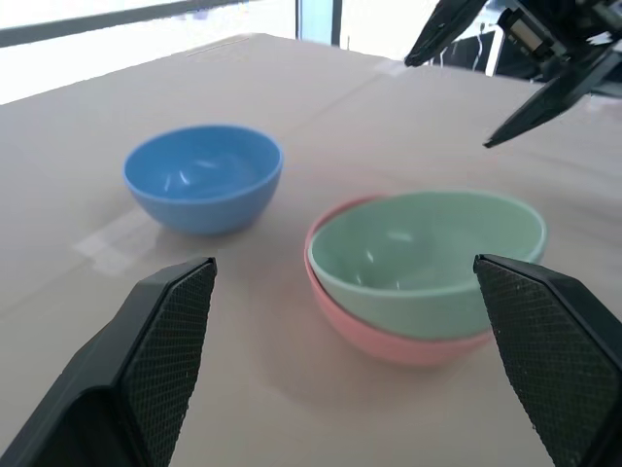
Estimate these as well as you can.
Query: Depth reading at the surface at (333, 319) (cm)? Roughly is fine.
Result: 21 cm or so.
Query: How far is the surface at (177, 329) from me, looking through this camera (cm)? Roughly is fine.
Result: Looks like 8 cm.
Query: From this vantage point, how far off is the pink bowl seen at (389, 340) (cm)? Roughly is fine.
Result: Approximately 20 cm.
